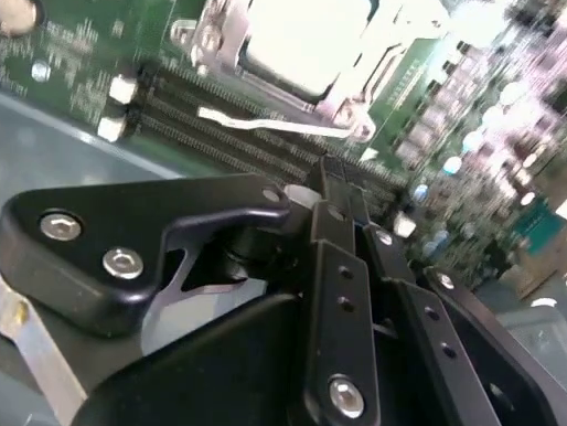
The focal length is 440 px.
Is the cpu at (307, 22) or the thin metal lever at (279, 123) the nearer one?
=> the cpu
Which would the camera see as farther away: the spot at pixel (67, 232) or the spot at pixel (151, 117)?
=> the spot at pixel (151, 117)
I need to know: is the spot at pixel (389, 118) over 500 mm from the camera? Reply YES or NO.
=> NO
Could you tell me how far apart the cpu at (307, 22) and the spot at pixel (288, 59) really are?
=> 17 mm
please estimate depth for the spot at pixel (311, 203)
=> 127 mm
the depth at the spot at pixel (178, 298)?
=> 100 mm
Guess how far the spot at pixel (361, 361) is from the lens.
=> 70 mm
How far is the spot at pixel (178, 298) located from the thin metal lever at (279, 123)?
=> 128 mm
